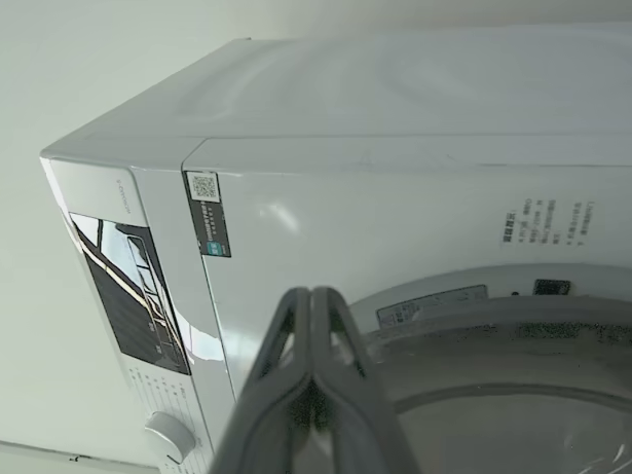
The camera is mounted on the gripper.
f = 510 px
1. hey which is further back, pixel (442, 380) or the control panel at (128, 290)
Tell me briefly.
Farther: the control panel at (128, 290)
2. Give an estimate of the distance between the control panel at (128, 290) and pixel (585, 432). Tell me briefly.
approx 412 millimetres
3. Estimate the true distance between pixel (113, 314) and pixel (574, 150). Tell me briefly.
About 373 millimetres, straight-line.
4. What's the as-the-crow-flies distance from pixel (22, 88) to pixel (572, 301)? Tell me briefly.
They're about 1085 millimetres apart.
5. Report the depth value at pixel (585, 432). Tell me briefly.
437 millimetres or so.
6. Say how far pixel (214, 67) is from pixel (442, 380). Tell me briefly.
Roughly 457 millimetres in a straight line.
7. Along the viewing direction, how far away is pixel (22, 88)? Tell me briefly.
Estimated at 1013 millimetres.
